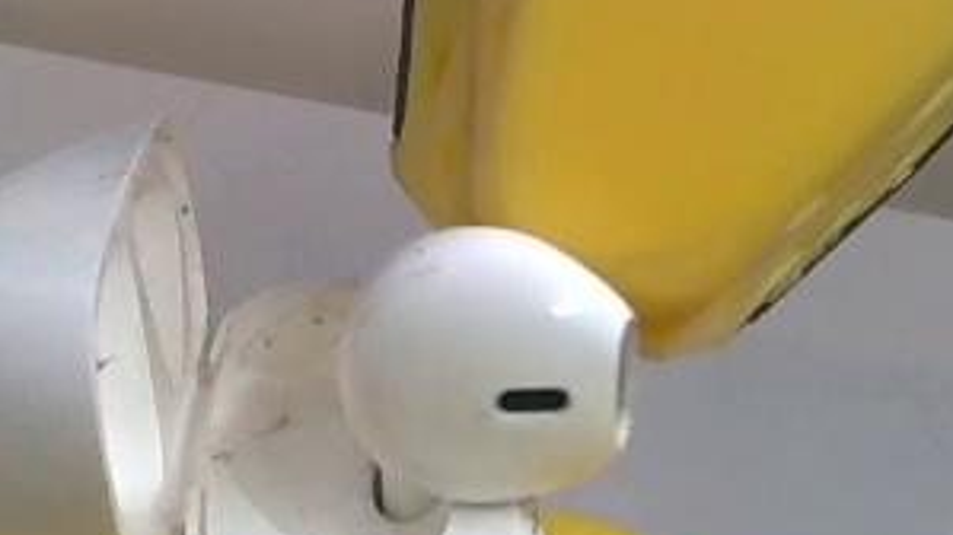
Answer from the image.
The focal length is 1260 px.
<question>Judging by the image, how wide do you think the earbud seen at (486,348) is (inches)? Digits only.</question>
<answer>0.6</answer>
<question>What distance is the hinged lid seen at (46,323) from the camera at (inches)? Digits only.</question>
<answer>2.5</answer>
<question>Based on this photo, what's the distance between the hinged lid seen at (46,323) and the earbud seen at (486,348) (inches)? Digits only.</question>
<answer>0.9</answer>
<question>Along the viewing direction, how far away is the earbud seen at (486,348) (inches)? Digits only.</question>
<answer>2.5</answer>
